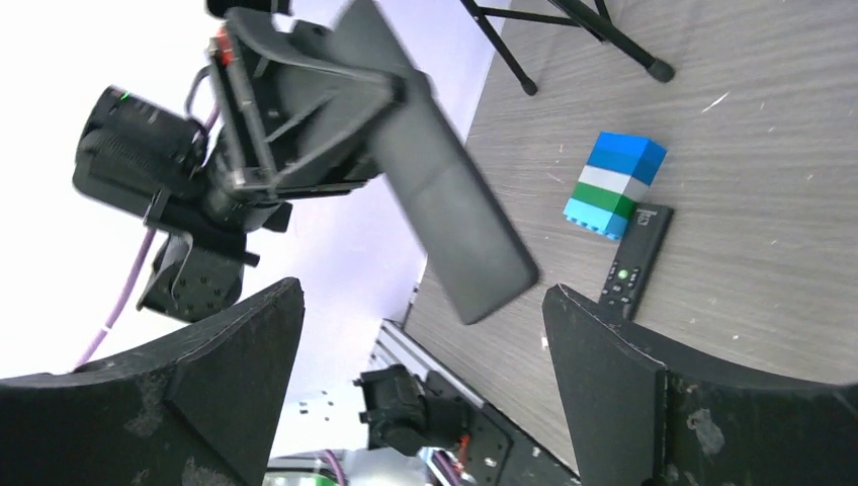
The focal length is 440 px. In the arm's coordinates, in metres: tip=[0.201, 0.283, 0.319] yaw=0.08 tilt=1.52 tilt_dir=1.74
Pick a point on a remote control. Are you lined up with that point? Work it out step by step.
Remote control: pixel (632, 265)
Where the gripper would land, going straight down: (478, 310)
Error right in the image ≈ -0.084 m, ignoring height (the point only appears right of the landing spot because of the viewpoint)
Error up in the image ≈ 0.144 m
Image right, in the arm's axes = (cos(yaw), sin(yaw)) = (cos(0.08), sin(0.08)) = (0.997, 0.080)
Image up, in the arm's axes = (-sin(yaw), cos(yaw)) = (-0.080, 0.997)
Move = error right · image right + error up · image up = -0.084 · (0.997, 0.080) + 0.144 · (-0.080, 0.997) = (-0.095, 0.137) m
Goal = tip + move = (0.201, 0.283) + (-0.095, 0.137) = (0.106, 0.420) m
Distance to move = √((-0.095)² + 0.137²) = 0.167 m
Lined up (within 0.02 m)? 0.167 ≥ 0.02, so no
